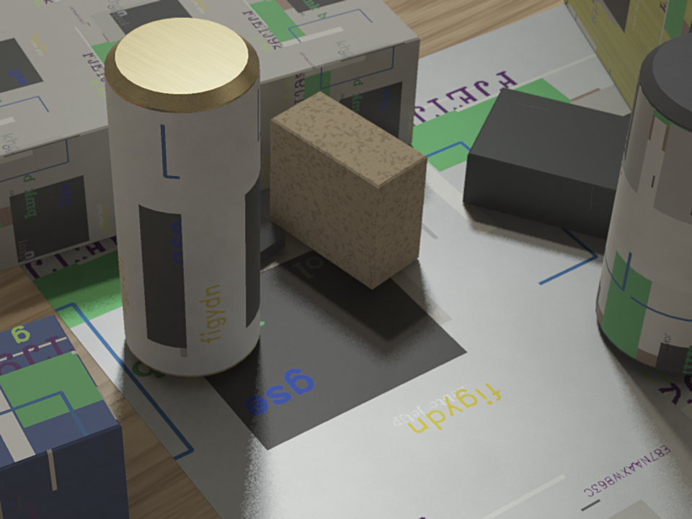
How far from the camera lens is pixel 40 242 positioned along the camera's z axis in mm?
663

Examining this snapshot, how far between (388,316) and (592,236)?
10.3 cm

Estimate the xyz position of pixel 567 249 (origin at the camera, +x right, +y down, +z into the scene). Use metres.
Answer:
(0.094, -0.004, 0.686)

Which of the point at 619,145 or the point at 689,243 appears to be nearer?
the point at 689,243

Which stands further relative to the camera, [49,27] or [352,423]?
[49,27]

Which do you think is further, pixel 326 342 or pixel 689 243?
pixel 326 342

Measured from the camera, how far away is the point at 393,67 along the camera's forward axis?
27.59 inches

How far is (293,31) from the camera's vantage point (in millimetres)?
698

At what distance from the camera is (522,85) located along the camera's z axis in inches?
30.46

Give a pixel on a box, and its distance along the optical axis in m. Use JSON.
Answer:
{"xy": [347, 188], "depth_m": 0.641}

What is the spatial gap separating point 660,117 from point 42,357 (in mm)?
227

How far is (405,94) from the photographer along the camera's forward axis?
28.12 inches

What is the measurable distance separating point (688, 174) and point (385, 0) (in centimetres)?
29.6

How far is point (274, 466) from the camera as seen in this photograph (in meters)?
0.591

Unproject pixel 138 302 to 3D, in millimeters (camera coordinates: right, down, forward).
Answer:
(-77, 16, 600)

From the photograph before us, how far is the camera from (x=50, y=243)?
66.6 cm

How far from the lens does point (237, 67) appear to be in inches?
21.48

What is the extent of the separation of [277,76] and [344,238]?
7.4 cm
